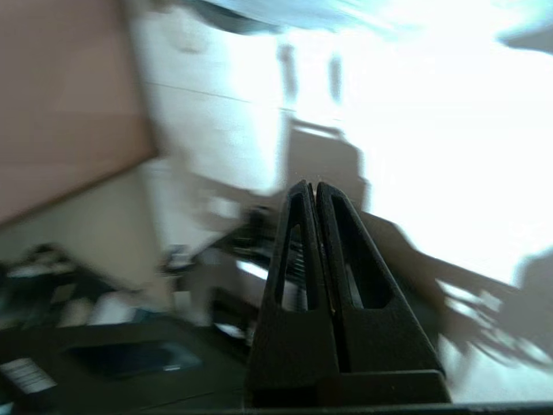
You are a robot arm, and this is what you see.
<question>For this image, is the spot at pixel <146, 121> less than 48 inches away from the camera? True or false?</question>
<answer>True</answer>
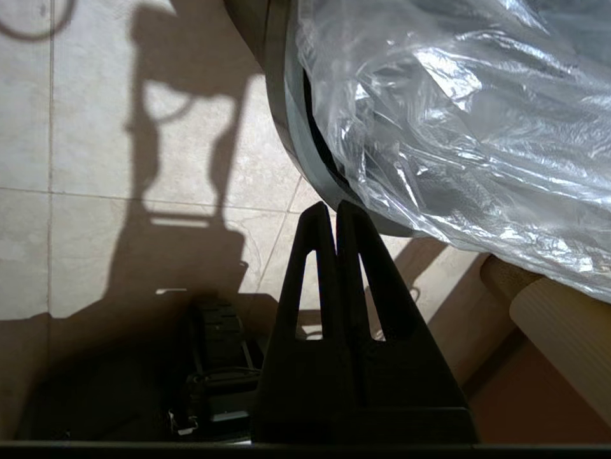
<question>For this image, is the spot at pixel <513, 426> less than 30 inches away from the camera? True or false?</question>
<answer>False</answer>
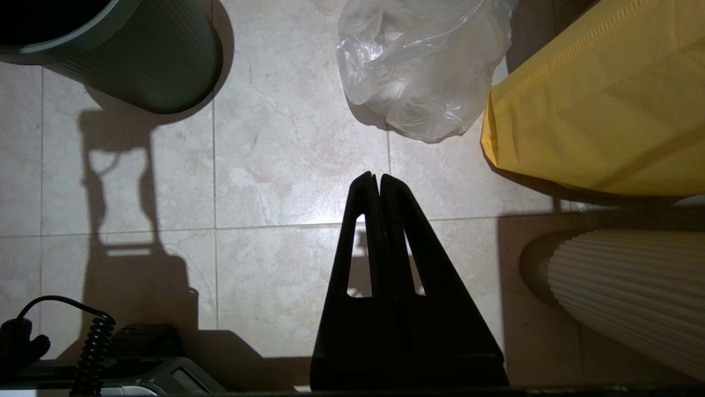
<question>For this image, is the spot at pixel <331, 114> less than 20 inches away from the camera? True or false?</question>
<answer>False</answer>
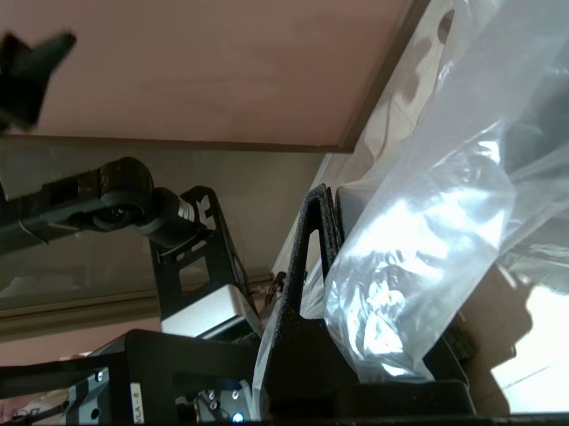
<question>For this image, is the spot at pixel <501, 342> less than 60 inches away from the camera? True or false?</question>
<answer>True</answer>
